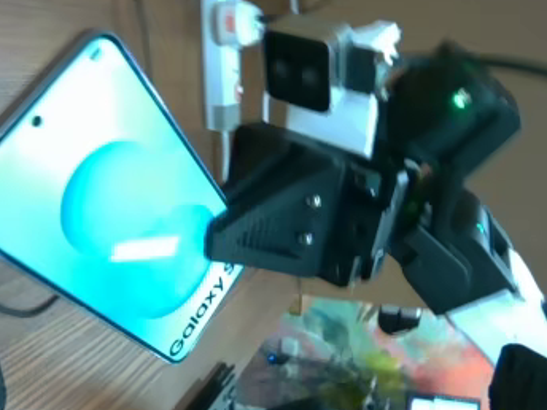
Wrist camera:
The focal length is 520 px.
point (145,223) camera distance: 7.0 in.
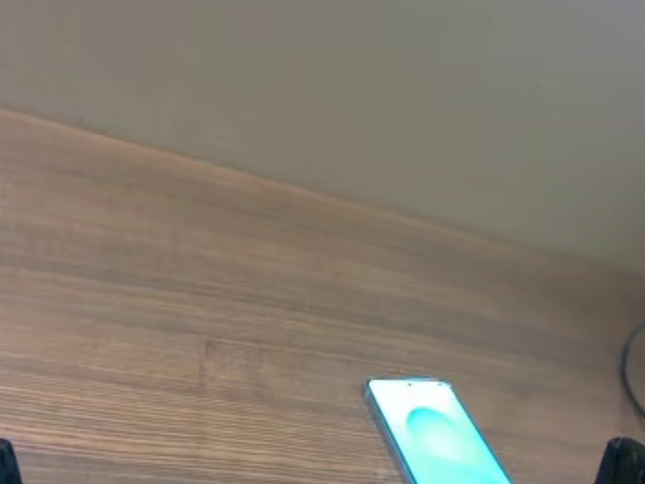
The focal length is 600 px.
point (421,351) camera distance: 17.8 in.
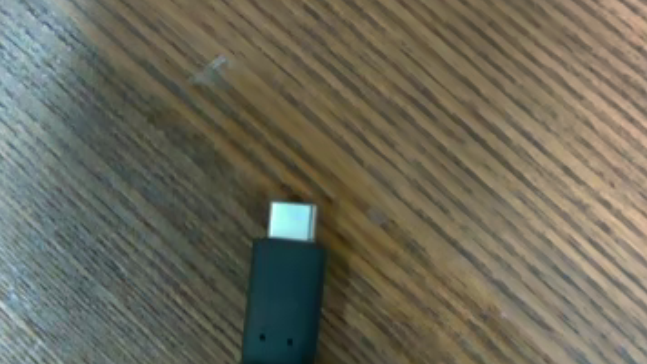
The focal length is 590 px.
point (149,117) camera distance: 4.1 in.
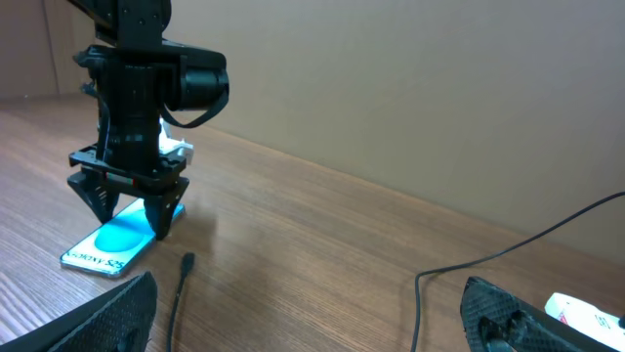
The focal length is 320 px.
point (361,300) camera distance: 13.7 in.
